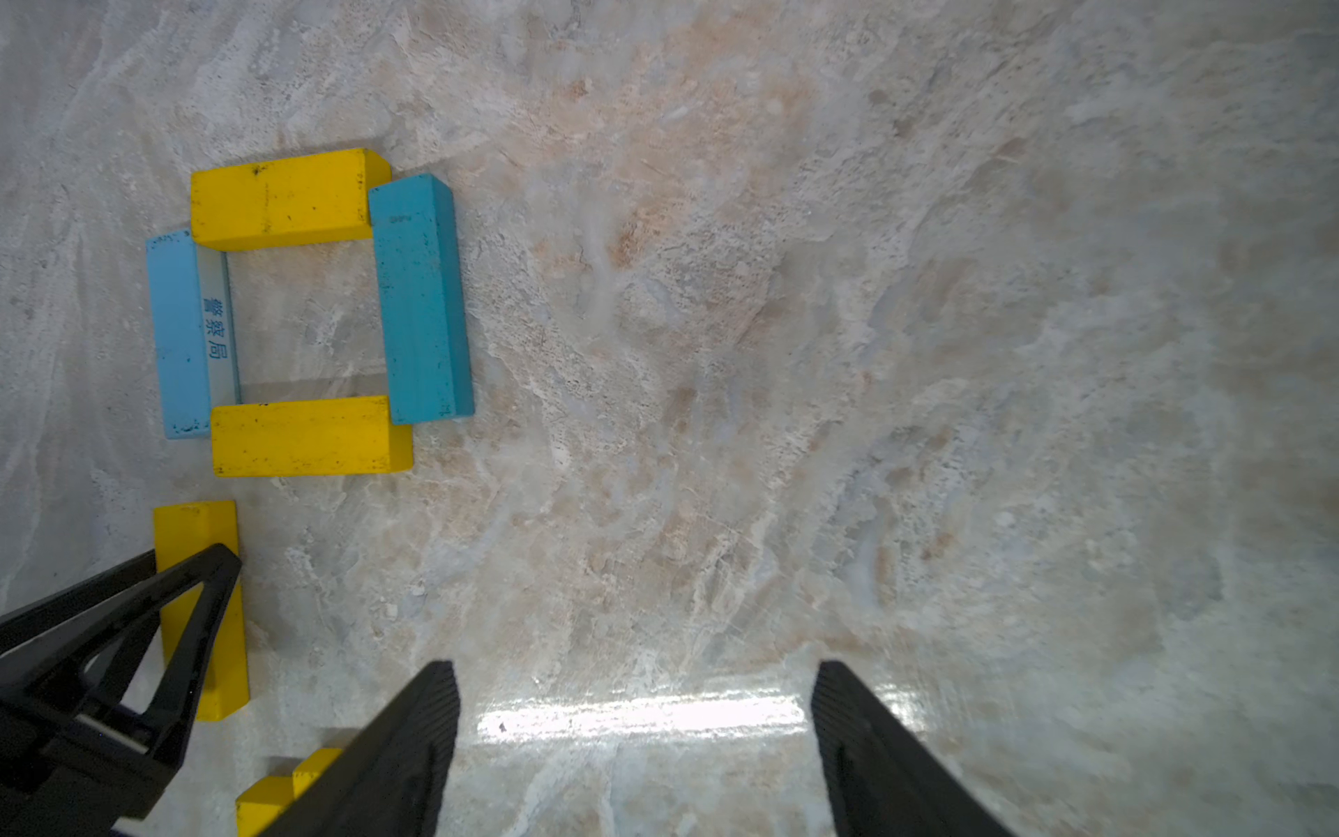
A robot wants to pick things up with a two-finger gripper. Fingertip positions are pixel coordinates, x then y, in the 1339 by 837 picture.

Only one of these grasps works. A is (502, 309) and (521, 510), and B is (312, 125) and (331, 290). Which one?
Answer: B

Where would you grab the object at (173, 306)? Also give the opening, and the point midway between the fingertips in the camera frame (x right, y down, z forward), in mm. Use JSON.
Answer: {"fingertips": [[375, 313], [487, 301]], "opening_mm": 53, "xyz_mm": [-88, -44, 197]}

